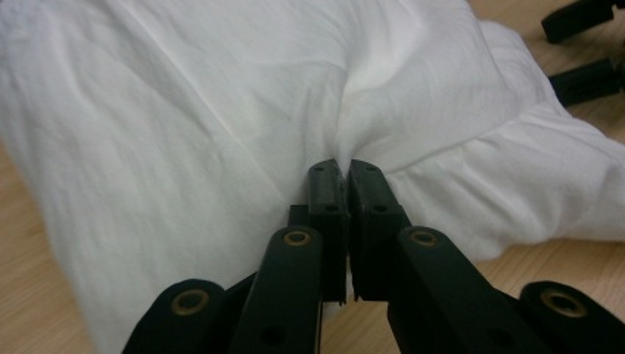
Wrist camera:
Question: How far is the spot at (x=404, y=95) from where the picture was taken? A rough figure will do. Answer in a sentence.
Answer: It's roughly 154 mm from the lens.

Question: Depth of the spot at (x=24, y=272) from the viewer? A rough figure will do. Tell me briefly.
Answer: About 187 mm from the camera.

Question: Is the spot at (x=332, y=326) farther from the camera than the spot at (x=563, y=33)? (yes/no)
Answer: no

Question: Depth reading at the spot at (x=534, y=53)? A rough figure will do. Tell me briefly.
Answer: Roughly 270 mm from the viewpoint.

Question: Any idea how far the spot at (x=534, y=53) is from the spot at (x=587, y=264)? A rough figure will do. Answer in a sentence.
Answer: It comes to 188 mm.

